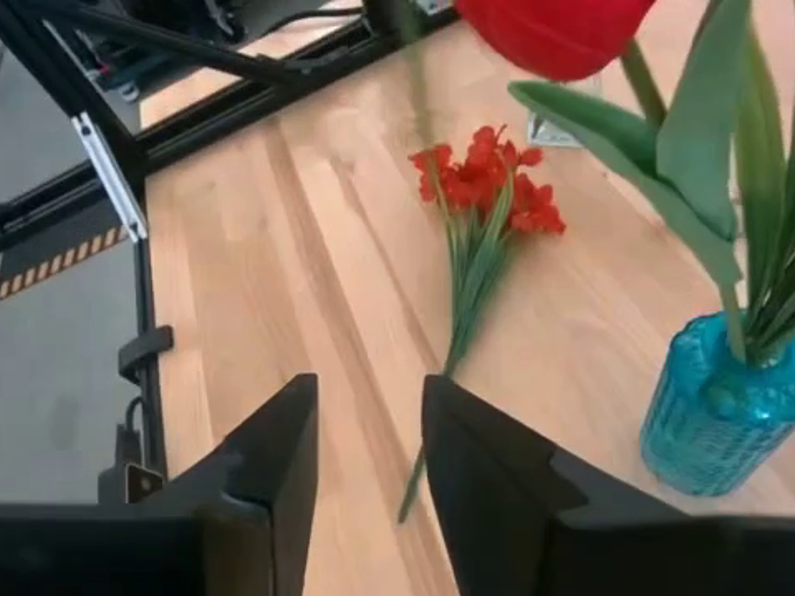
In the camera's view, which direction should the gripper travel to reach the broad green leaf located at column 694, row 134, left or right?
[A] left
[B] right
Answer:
[B]
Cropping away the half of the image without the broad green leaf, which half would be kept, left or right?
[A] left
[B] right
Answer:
[B]
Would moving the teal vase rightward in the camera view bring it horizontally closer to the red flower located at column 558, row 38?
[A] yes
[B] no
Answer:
[B]
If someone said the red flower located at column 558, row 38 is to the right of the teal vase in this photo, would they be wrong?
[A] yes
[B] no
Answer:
[A]
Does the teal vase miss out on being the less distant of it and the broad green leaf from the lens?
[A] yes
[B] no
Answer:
[A]
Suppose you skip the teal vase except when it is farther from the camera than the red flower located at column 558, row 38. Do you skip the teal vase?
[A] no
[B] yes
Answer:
[A]
